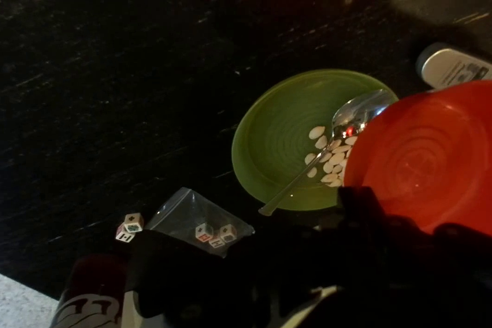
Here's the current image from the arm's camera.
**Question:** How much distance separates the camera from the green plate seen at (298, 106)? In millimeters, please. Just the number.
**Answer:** 336

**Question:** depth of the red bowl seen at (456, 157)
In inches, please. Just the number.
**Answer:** 8.1

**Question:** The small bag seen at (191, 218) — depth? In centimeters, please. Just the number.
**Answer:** 42.0

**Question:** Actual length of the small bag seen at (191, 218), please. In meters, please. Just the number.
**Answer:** 0.115

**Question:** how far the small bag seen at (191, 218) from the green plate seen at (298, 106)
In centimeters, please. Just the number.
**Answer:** 19.9

